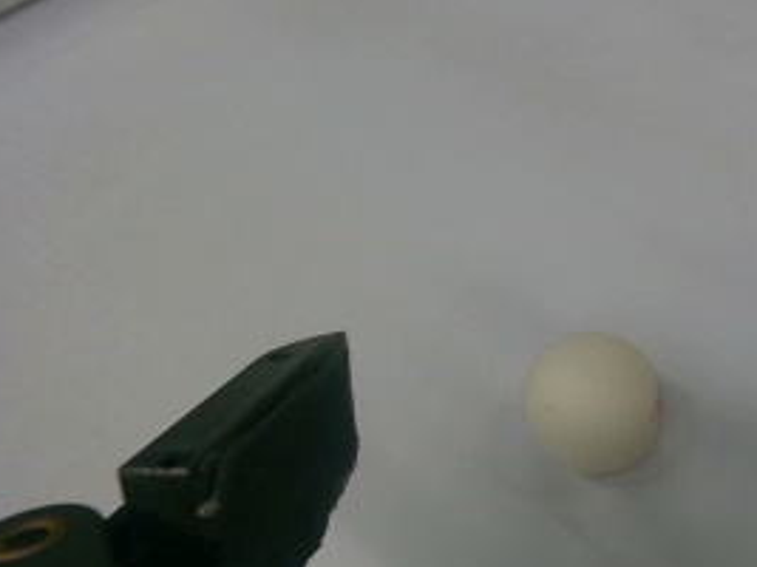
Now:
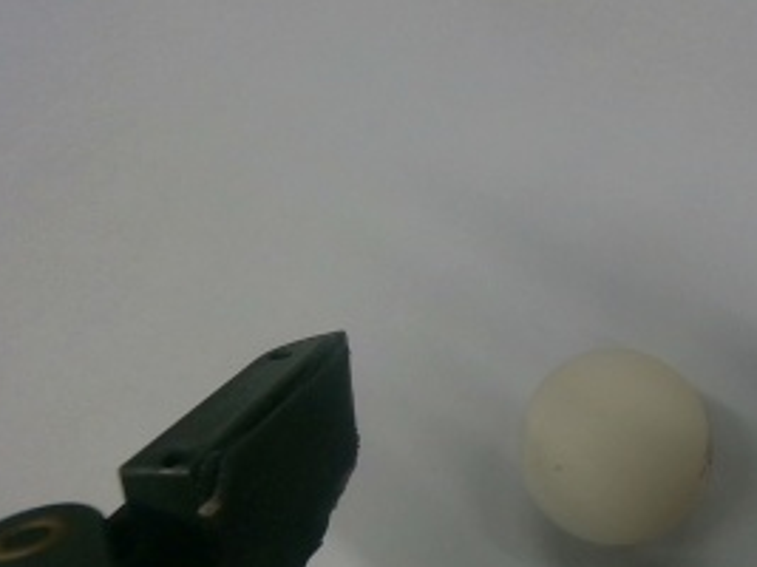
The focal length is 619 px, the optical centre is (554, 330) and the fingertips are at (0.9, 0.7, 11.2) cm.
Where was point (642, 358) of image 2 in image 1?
[615, 340]
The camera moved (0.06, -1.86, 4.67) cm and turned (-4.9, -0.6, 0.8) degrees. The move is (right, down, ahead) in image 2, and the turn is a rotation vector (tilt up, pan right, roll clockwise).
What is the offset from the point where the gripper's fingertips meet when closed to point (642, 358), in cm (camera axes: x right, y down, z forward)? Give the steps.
In image 1: (615, 340)
Lens distortion: small
With the camera's turn undone = (615, 340) rotated by (4.9, 0.6, -0.8) degrees = (621, 286)
Parallax in y = 286 - 358 = -72 px
Pixels from centre = 286 - 330 = -44 px
Depth = (focal length * move down - pixels from centre * move ahead) / parallax = (619 * (-1.86) - (-44) * 4.67) / (-72) = (-1151.34 - (-205.48)) / (-72) = -945.86 / (-72) = 13.1 cm
Right of the camera = (x - centre x) * depth / focal length = (642 - 554) * 13.1 / 619 = 1.9 cm
Down from the camera = (y - centre y) * depth / focal length = (358 - 330) * 13.1 / 619 = 0.6 cm
From the fingertips = (right, down, depth) - fingertips = (1.9, 0.6, 13.1) - (0.9, 0.7, 11.2) = (1.0, -0.1, 1.9) cm
Is that point where the fingertips would close? no
